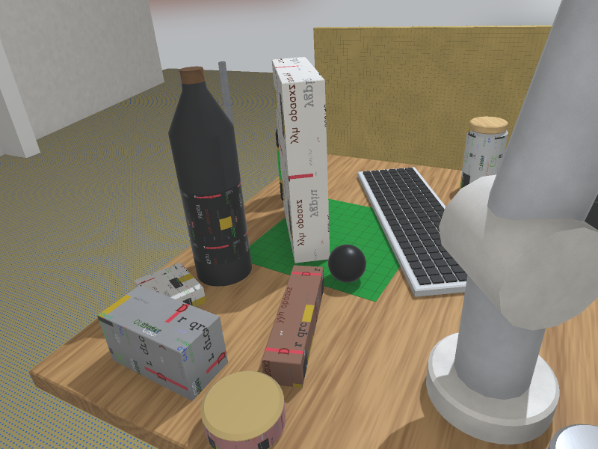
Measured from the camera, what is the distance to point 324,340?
0.577 metres

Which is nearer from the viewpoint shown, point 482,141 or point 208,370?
point 208,370

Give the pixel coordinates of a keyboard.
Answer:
(413, 229)

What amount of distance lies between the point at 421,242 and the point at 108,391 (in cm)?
50.2

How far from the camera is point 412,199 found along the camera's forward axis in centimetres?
87.0

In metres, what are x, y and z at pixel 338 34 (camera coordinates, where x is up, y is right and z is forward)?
(0.451, 0.093, 1.073)

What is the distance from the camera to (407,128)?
3.614 feet

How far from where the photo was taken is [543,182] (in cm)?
34.1

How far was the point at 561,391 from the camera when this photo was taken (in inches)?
19.24

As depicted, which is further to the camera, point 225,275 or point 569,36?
point 225,275

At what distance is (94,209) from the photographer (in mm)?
2521

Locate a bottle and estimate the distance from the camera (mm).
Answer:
(209, 183), 607 mm

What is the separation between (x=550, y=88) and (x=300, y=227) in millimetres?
428

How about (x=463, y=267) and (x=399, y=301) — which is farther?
(x=399, y=301)

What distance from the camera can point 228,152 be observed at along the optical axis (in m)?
0.605

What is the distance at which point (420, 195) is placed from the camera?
2.893ft

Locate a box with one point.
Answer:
(165, 340)

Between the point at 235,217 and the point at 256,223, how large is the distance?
20.7 cm

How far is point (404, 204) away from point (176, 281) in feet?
1.447

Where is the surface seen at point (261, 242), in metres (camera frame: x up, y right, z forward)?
(-0.032, -0.066, 0.794)

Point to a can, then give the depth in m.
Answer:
(244, 411), 0.448 m
